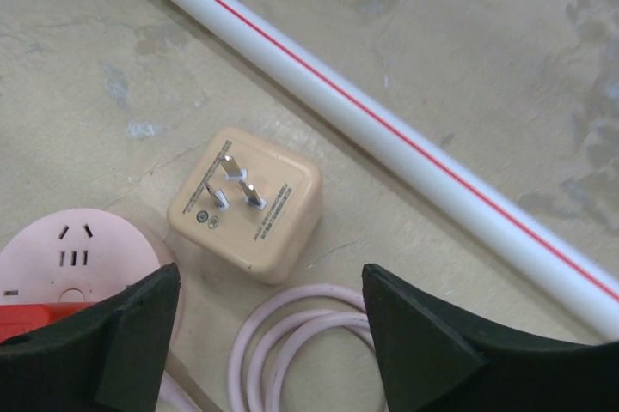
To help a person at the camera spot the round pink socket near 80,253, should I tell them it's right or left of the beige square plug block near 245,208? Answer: Left.
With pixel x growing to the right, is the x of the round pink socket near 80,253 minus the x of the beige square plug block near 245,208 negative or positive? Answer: Negative.
